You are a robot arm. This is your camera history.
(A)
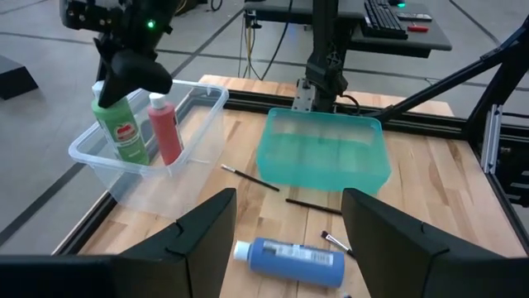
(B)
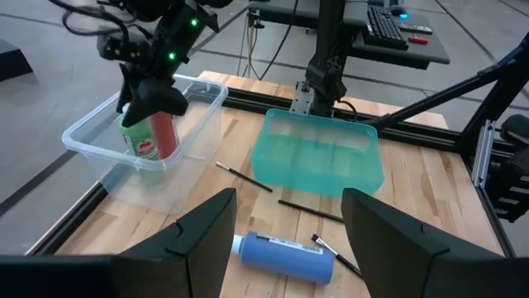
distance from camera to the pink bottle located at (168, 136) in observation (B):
19.5 in
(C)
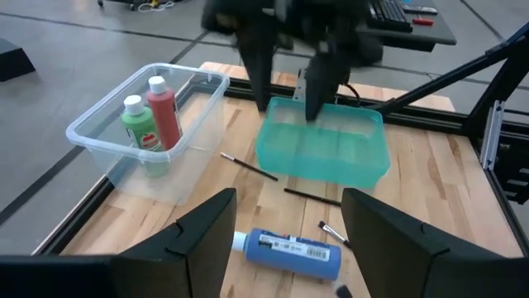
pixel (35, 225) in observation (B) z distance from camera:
53.7 in
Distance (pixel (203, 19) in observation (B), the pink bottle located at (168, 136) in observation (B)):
8.6 in
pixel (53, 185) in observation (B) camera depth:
61.4 in
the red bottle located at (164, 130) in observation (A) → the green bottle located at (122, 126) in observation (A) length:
3.6 in
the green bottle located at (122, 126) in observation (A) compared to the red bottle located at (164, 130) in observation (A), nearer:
the green bottle
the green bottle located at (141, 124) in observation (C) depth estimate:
17.4 in
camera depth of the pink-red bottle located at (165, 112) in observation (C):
19.1 in
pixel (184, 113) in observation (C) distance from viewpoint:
25.6 in
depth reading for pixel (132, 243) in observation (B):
17.1 in
